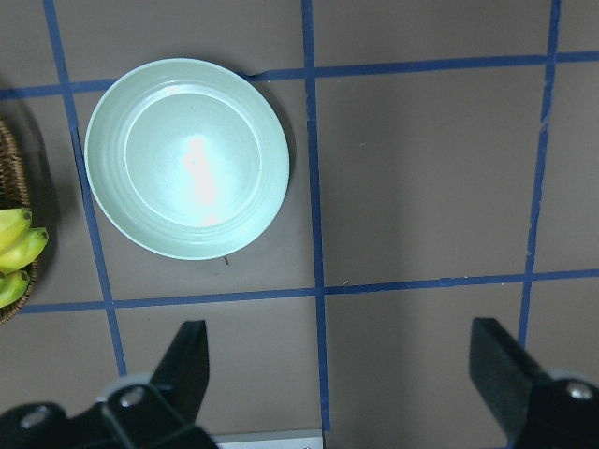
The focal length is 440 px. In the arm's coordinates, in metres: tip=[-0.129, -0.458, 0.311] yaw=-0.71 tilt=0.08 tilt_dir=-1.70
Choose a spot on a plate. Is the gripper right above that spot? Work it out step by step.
Plate: pixel (188, 153)
Spot straight below the gripper: (311, 180)
Offset right in the image ≈ -0.123 m
Offset up in the image ≈ 0.031 m
Image right, in the arm's axes = (cos(yaw), sin(yaw)) = (cos(-0.71), sin(-0.71)) = (0.758, -0.652)
Image up, in the arm's axes = (-sin(yaw), cos(yaw)) = (0.652, 0.758)
Move = offset right * image right + offset up * image up = -0.123 * (0.758, -0.652) + 0.031 * (0.652, 0.758) = (-0.073, 0.104) m
Goal = tip + move = (-0.129, -0.458) + (-0.073, 0.104) = (-0.202, -0.354) m
Distance to move = sqrt((-0.073)^2 + 0.104^2) = 0.127 m
Lined up (within 0.02 m)? 0.127 >= 0.02, so no
